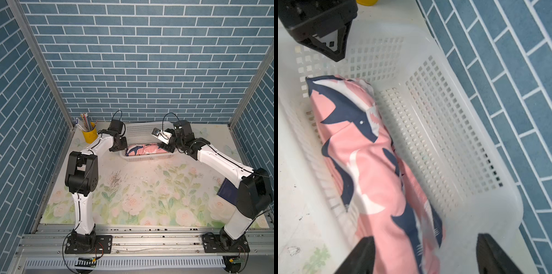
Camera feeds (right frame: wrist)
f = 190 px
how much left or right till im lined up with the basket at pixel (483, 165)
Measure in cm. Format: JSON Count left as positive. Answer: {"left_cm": -10.7}
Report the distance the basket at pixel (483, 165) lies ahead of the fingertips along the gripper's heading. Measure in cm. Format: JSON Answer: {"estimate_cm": 19.7}
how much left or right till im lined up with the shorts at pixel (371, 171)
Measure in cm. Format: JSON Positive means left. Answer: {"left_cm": 5.8}
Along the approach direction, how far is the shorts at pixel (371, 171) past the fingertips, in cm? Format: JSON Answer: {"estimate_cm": 11.6}
